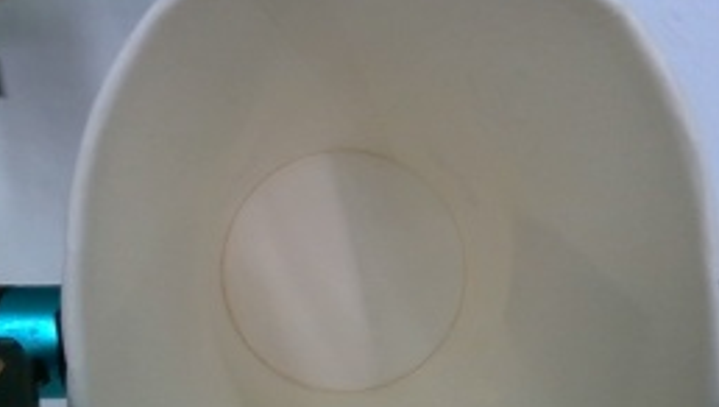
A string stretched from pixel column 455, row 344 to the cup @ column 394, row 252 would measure twenty millimetres.
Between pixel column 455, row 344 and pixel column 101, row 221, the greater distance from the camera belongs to pixel column 455, row 344.
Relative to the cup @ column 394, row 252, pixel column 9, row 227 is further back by one hundred twenty millimetres.
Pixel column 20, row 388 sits fifty-nine millimetres from the camera.
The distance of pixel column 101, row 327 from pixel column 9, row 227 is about two hundred two millimetres.
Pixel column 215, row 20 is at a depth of eighty-one millimetres.
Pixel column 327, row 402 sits one hundred nine millimetres from the camera.
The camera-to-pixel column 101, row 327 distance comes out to seventy-one millimetres.
